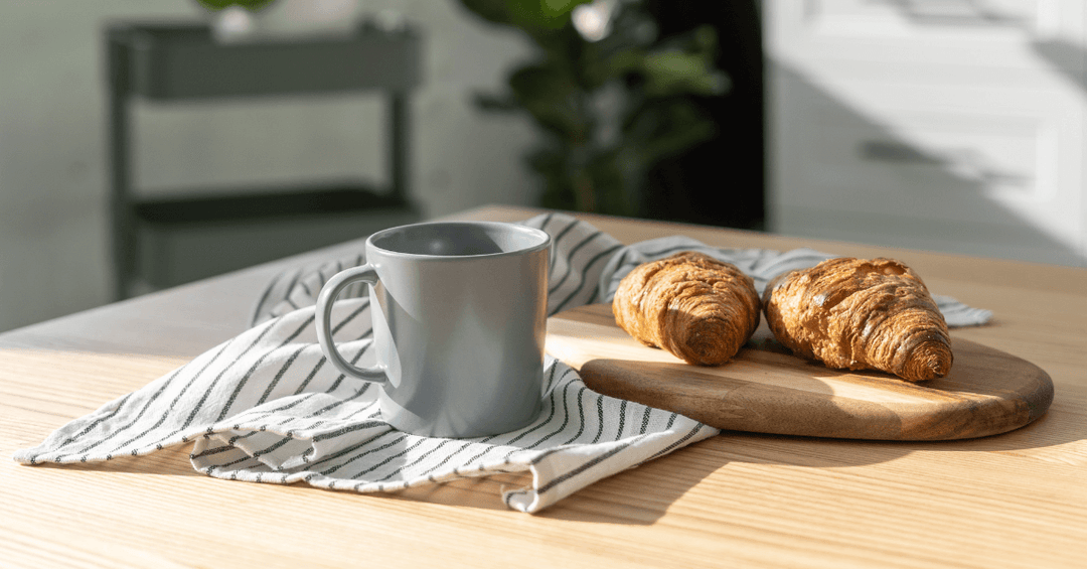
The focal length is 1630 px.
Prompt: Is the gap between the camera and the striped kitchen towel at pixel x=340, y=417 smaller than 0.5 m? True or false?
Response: false

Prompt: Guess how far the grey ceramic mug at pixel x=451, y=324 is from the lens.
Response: Estimated at 77.0 cm.

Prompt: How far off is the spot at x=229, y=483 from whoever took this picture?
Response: The spot at x=229, y=483 sits about 75.6 cm away.

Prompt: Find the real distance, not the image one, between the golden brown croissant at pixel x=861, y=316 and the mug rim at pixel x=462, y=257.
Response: roughly 21.4 cm

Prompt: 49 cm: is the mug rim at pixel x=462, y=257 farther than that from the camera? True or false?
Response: true

